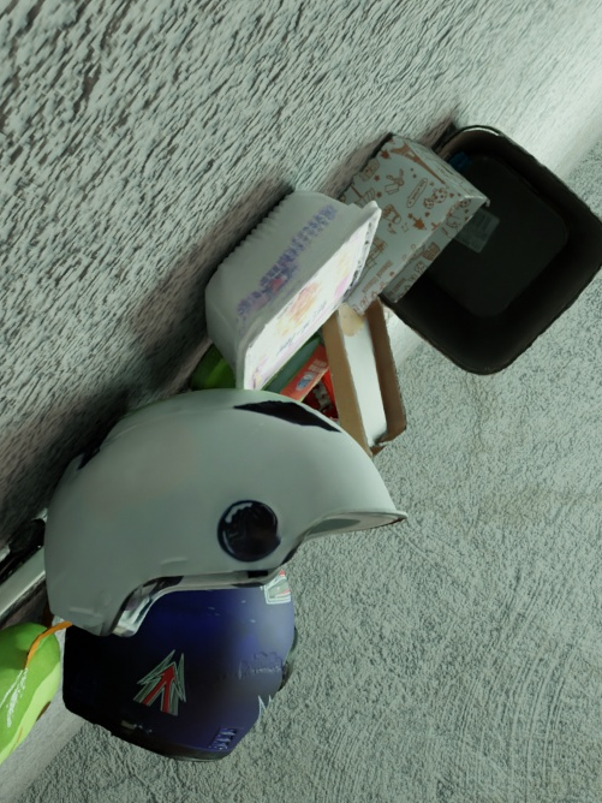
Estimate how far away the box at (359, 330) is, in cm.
95.7
